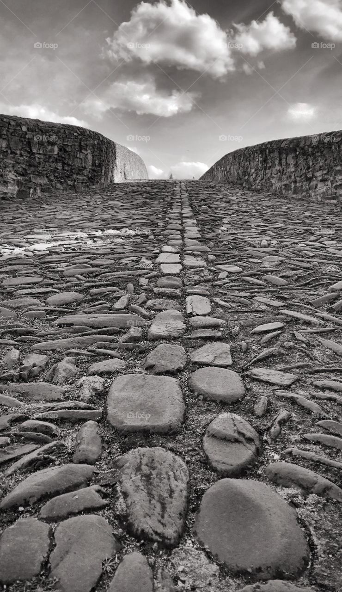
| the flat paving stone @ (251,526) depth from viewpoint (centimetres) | 78 |
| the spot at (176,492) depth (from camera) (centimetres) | 84 |
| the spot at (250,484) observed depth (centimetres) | 86 |
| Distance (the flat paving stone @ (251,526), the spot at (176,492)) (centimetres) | 16 |
